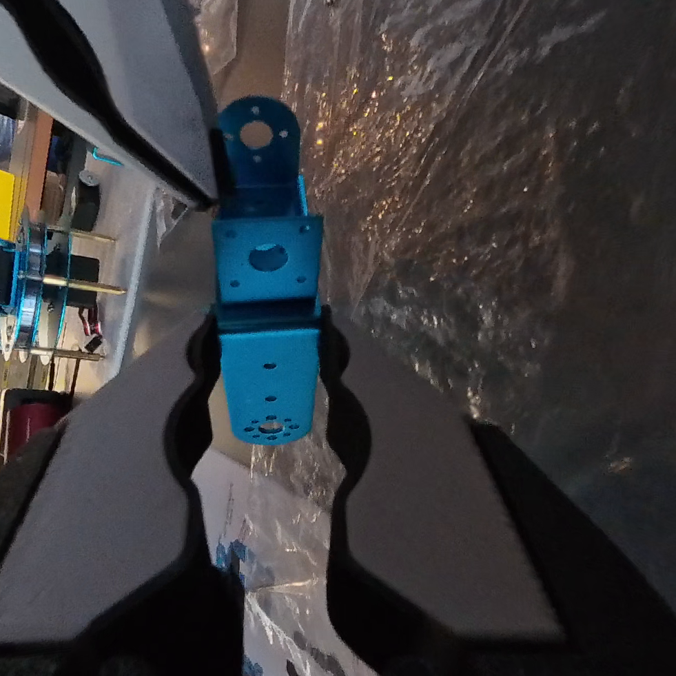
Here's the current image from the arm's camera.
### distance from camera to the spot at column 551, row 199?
about 5.4 inches

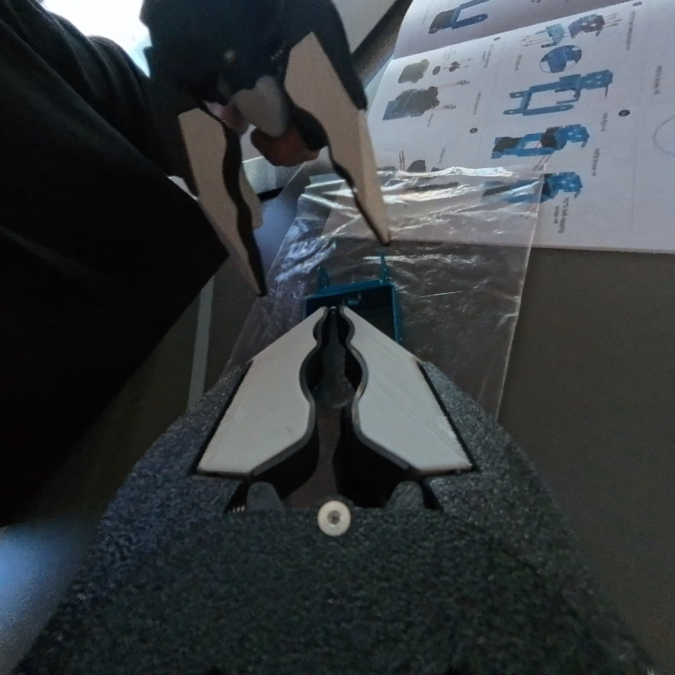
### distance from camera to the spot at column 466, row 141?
about 8.3 inches

